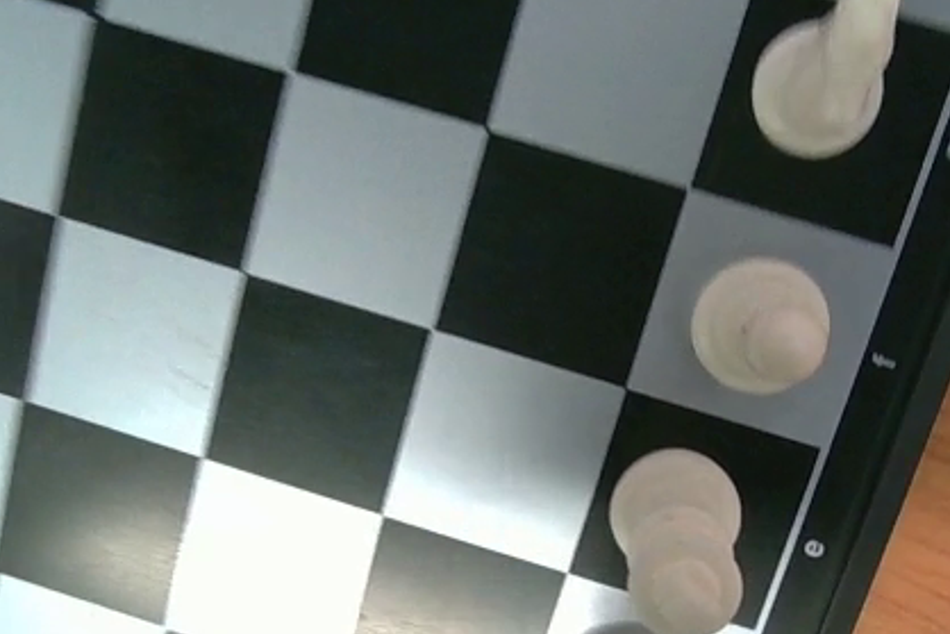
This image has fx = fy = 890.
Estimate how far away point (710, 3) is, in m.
0.129
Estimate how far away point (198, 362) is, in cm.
14.5
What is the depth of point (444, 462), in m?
0.144
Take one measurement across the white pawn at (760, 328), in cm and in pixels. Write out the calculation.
True size ~ 1.9 cm
Opposite edges: (760, 260), (760, 394)
Apparent size = 394 - 260 = 134 px
